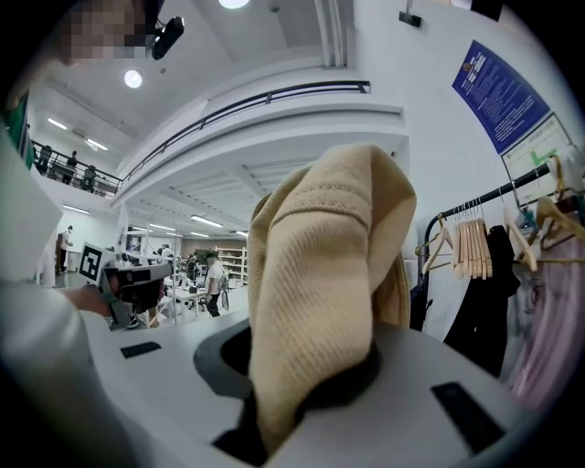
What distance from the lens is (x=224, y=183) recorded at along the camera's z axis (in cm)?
239.5

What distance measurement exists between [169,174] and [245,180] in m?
1.172

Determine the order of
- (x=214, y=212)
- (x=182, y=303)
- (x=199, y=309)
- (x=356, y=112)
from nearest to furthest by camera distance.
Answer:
(x=356, y=112) → (x=182, y=303) → (x=199, y=309) → (x=214, y=212)

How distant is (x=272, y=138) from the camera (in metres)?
1.112

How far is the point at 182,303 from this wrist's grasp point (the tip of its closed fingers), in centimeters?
314.8

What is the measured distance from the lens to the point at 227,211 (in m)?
4.040

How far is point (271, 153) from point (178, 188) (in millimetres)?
2617

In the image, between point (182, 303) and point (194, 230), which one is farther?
point (194, 230)

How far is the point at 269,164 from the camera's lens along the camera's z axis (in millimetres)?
1869

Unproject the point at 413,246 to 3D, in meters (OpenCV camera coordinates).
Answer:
(0.823, 0.077, 0.765)

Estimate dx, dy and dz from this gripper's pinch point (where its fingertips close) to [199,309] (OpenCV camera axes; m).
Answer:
(-2.555, 1.994, 3.003)

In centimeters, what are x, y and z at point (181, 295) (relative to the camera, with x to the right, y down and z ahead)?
(-212.4, 115.7, 208.7)

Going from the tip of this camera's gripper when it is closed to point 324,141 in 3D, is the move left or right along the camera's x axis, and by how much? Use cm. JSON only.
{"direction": "right", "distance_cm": 28.8}

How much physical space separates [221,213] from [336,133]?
4.079 m

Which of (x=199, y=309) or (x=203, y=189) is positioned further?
(x=199, y=309)

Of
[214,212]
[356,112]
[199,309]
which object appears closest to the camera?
[356,112]

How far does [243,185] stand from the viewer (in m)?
2.060

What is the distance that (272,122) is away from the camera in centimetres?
114.6

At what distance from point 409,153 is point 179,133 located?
3961mm

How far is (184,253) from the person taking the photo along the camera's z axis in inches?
162.63

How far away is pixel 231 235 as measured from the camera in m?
5.355

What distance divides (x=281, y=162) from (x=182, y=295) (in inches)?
116.42

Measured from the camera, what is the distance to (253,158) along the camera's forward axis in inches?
54.45

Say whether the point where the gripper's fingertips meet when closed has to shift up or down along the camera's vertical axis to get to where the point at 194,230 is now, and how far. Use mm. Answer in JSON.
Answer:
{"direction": "up", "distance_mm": 215}

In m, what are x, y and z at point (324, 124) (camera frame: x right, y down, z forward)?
(0.275, -0.977, 1.016)

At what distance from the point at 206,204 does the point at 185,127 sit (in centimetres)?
202.0

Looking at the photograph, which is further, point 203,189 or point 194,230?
point 194,230
